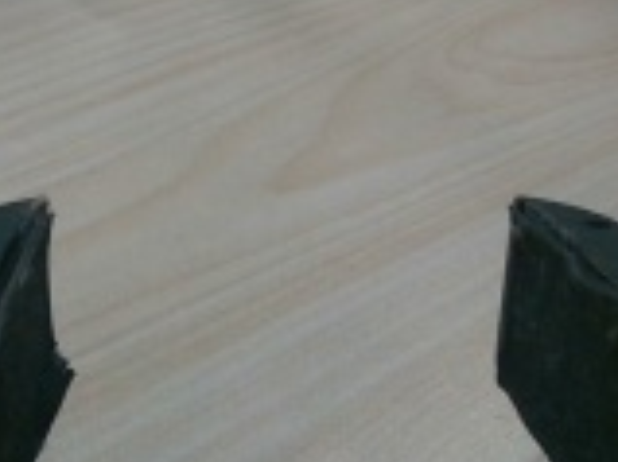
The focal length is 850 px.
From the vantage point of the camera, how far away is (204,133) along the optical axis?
0.661 feet

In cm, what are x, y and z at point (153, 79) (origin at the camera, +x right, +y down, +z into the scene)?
(-4.1, -4.0, 21.7)

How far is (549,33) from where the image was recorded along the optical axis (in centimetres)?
25.5

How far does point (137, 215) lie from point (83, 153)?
0.025 metres

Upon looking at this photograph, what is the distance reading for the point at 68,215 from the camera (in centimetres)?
17.6

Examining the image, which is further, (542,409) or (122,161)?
(122,161)

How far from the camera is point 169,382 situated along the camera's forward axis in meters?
0.149

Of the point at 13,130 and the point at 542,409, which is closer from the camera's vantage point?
the point at 542,409

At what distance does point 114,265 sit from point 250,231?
30mm

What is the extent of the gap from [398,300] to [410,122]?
61 mm

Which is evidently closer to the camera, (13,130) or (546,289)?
(546,289)

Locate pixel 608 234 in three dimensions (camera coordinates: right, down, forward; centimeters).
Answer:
(3.1, 0.0, 9.4)

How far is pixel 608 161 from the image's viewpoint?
0.211 meters

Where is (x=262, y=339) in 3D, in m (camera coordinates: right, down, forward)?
(-0.009, 0.020, 0.158)

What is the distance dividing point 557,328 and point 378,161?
0.112m

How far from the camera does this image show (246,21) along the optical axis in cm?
24.2

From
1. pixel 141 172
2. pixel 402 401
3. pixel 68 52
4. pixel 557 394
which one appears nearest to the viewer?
pixel 557 394

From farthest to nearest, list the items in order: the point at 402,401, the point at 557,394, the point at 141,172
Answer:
1. the point at 141,172
2. the point at 402,401
3. the point at 557,394

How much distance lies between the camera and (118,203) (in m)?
0.181

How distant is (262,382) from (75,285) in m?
0.042

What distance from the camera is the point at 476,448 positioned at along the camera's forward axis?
0.484 feet

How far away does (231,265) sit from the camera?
0.171m

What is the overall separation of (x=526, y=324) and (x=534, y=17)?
0.182m
